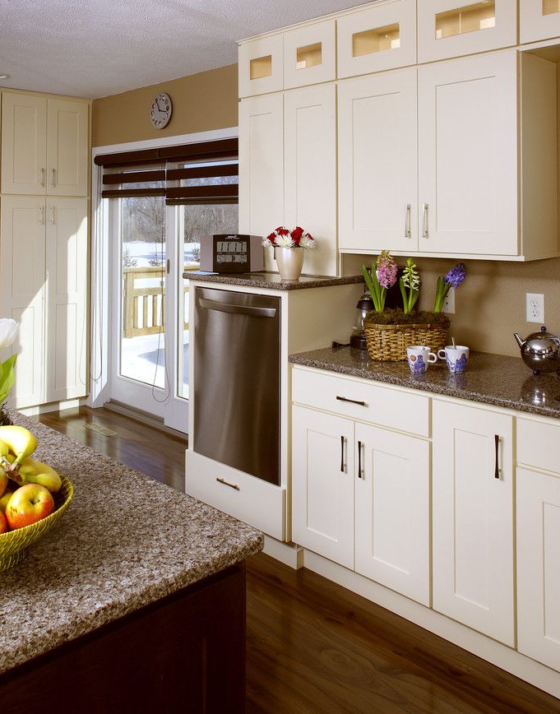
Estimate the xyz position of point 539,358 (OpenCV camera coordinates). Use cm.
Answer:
(93, 0, 252)

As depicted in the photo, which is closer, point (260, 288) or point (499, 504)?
point (499, 504)

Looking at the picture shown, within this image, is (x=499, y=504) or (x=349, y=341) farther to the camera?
(x=349, y=341)

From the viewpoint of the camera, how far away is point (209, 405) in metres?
3.44

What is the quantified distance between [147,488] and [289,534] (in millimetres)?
1571

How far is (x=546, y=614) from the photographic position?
2.19 meters

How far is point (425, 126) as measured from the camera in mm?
2787

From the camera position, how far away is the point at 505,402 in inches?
87.9

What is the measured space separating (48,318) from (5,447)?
420cm

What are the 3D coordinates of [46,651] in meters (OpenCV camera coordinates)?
(-0.35, 0.45, 1.05)

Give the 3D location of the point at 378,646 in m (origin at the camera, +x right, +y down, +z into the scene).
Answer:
(0.35, 1.04, 2.50)

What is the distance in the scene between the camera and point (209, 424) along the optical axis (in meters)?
3.46

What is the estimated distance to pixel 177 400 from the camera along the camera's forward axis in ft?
16.2

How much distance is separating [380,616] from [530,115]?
198 centimetres

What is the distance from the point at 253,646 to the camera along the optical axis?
8.20 feet

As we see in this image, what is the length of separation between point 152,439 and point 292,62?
2.68 m

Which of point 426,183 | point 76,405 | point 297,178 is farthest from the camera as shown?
point 76,405

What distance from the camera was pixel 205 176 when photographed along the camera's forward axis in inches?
172

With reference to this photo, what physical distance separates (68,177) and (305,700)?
424 centimetres

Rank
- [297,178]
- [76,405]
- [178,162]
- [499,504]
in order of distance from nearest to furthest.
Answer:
1. [499,504]
2. [297,178]
3. [178,162]
4. [76,405]

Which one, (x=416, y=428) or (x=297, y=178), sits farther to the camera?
(x=297, y=178)

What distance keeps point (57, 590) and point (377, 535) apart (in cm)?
175

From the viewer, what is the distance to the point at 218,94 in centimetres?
419
